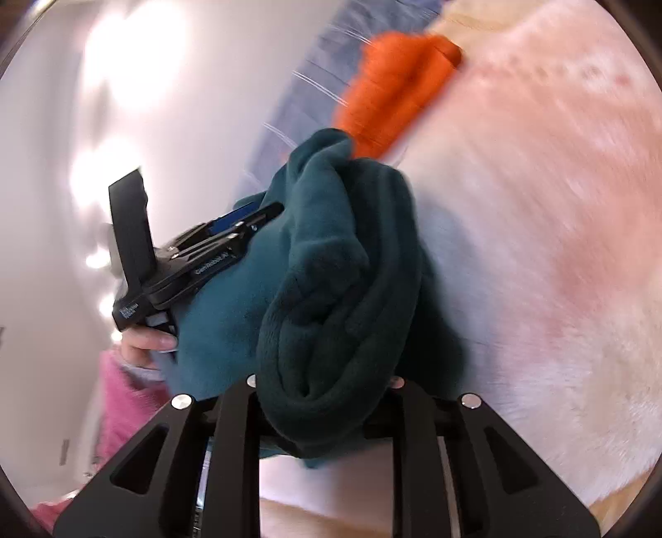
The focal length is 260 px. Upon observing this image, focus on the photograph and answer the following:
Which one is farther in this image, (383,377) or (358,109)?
(358,109)

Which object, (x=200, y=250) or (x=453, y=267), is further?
(x=200, y=250)

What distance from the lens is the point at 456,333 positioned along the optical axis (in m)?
0.112

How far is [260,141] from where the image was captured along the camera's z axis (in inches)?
46.94

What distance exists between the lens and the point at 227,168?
4.703ft

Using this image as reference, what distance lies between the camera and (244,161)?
4.551 feet

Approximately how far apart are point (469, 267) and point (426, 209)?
0.070 meters

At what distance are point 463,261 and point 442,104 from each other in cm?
17.7

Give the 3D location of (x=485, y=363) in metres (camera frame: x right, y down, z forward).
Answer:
(0.067, 0.040, 0.087)

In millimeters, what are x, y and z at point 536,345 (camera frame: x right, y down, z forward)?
(76, 28, 67)

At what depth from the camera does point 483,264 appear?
0.110 m

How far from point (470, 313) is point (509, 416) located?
2.18 inches

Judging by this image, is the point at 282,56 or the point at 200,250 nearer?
the point at 200,250

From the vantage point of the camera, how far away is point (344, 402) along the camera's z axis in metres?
0.070

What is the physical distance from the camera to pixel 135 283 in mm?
154

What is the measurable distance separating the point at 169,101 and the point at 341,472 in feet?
6.179

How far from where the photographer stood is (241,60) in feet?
3.258
